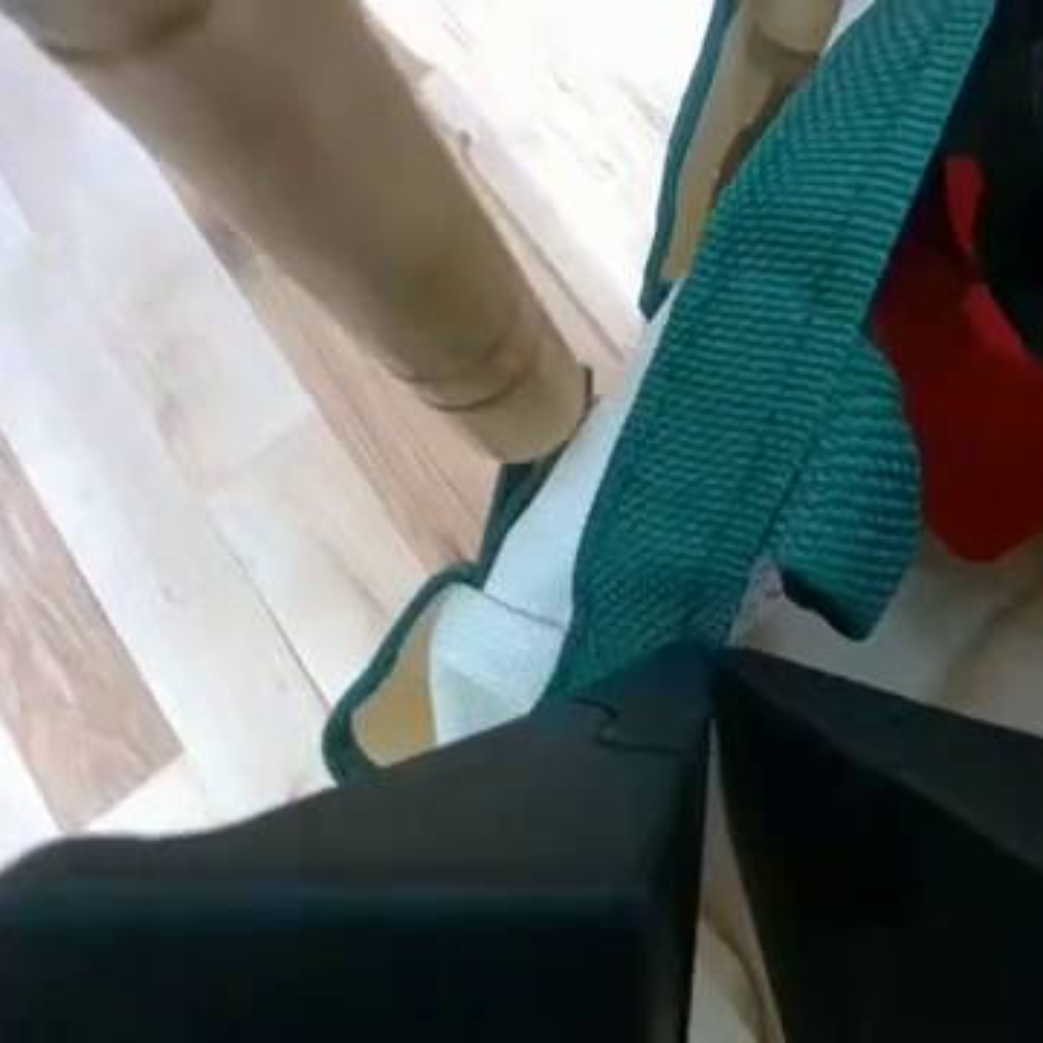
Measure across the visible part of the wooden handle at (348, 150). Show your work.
Real span ≈ 1.6 cm
Endpoints: (260, 246), (407, 86)
Span in pixels = √((407 − 260)² + (246 − 86)²) = 217 px
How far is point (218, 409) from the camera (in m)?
0.27
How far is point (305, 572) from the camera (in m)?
0.26
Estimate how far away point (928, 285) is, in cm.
13.6
